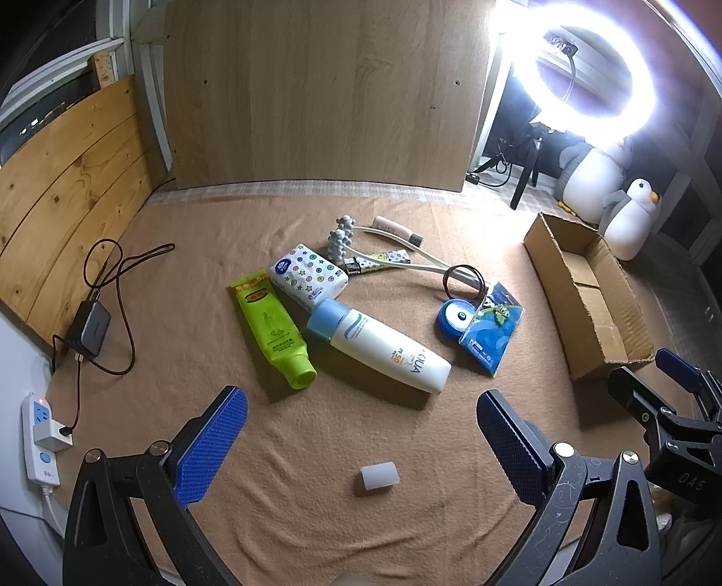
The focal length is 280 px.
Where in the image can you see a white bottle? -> (384, 343)
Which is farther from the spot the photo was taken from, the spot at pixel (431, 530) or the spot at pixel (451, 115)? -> The spot at pixel (451, 115)
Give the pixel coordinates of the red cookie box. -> I can't find the red cookie box in this picture.
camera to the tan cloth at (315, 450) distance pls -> Around 22.3cm
